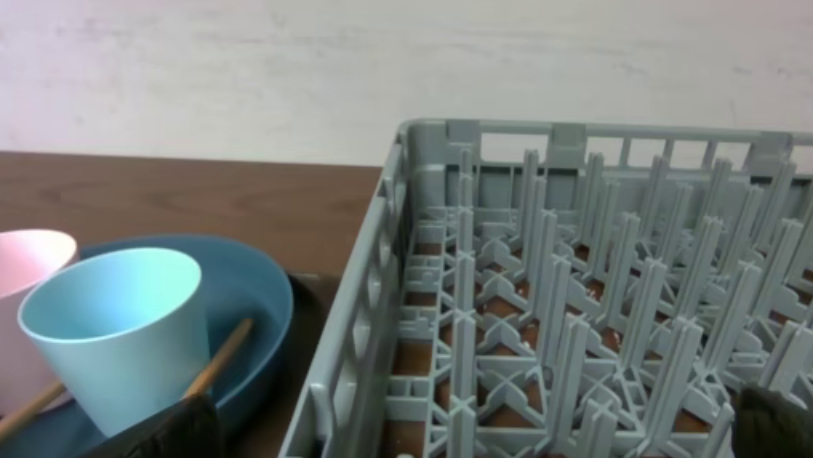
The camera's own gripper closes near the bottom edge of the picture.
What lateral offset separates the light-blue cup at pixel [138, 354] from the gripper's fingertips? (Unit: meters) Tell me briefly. Close to 0.150 metres to the left.
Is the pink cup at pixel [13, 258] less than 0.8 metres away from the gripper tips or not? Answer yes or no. yes
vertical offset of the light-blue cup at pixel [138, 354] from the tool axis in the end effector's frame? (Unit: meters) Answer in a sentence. Move 0.071 metres down.
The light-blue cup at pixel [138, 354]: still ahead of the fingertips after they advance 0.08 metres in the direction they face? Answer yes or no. yes
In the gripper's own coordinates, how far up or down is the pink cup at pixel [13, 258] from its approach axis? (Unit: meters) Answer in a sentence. Go 0.057 metres down.
